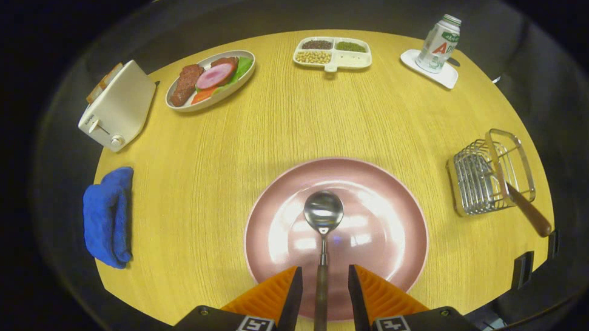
**Question:** how far the point at (229, 191) from the point at (390, 243)
Measure in cm. Leave out the unit.
**Answer:** 20.6

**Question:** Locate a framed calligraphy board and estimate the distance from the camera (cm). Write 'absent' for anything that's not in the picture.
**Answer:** absent

**Question:** How far do you reckon the divided snack tray located at (333, 52) is from the point at (242, 133)? Measure in cm. Leave out the unit. Write 'absent' for anything that's not in the picture.
**Answer:** 27.8

**Question:** Estimate the distance from the camera to the pink plate located at (397, 208). Measure in cm. Leave out the unit. Write 'absent' for anything that's not in the picture.
**Answer:** 19.2

**Question:** What's the distance from my viewpoint to the point at (449, 202)? Measure in cm. Leave out the unit.
**Answer:** 19.7

**Question:** Locate a metal spoon and estimate the distance from the camera (cm). Write 'absent' for anything that's not in the picture.
**Answer:** (323, 211), 18.9 cm

**Question:** In the actual world, the white coaster located at (447, 77) is how far from the point at (161, 160)? Measure in cm. Leave out the unit. Write 'absent' for anything that's not in the picture.
**Answer:** 61.4

